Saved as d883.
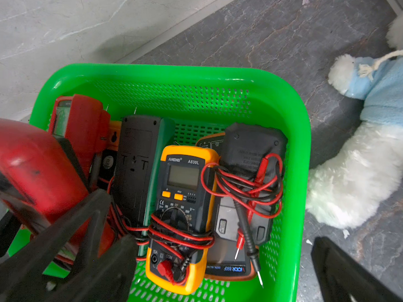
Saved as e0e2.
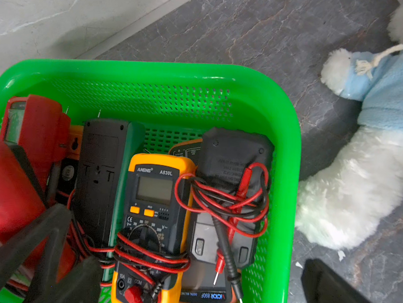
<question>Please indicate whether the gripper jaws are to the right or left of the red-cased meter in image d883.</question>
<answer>Right.</answer>
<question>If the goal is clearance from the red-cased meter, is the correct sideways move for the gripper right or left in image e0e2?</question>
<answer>Right.</answer>
